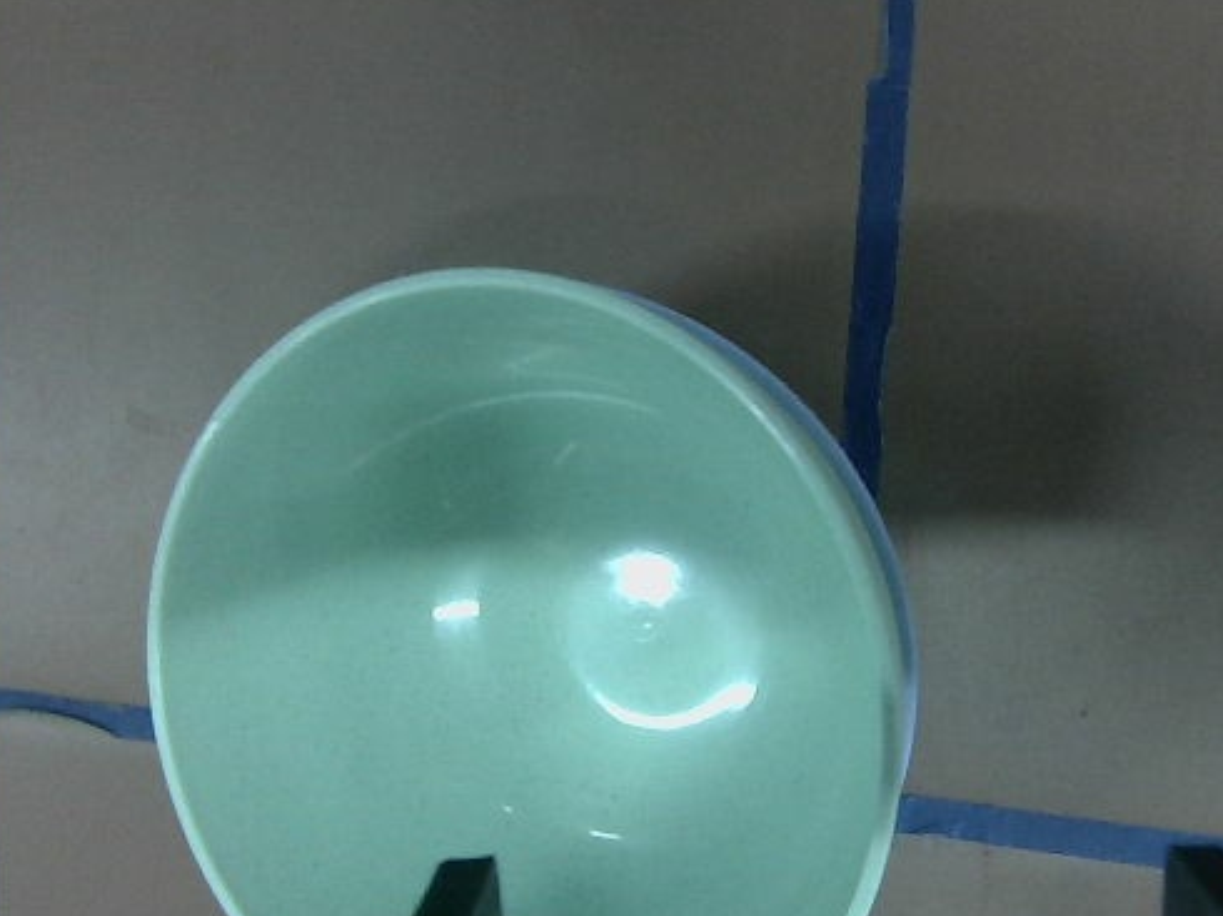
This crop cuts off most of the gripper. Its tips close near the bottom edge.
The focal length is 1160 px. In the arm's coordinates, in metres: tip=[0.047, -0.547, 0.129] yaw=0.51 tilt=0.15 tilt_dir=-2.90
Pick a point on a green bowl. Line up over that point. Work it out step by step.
Green bowl: at (525, 587)
Where the gripper would land: (866, 655)
Error right in the picture: about -0.087 m
Error up in the picture: about 0.019 m
Picture right, in the arm's axes = (cos(yaw), sin(yaw)) = (cos(0.51), sin(0.51)) = (0.873, 0.488)
Picture up, in the arm's axes = (-sin(yaw), cos(yaw)) = (-0.488, 0.873)
Move = error right * picture right + error up * picture up = -0.087 * (0.873, 0.488) + 0.019 * (-0.488, 0.873) = (-0.085, -0.026) m
New position = tip + move = (0.047, -0.547) + (-0.085, -0.026) = (-0.038, -0.573) m
Distance to move = sqrt((-0.085)^2 + (-0.026)^2) = 0.089 m
Already lined up (within 0.02 m)? 0.089 >= 0.02, so no
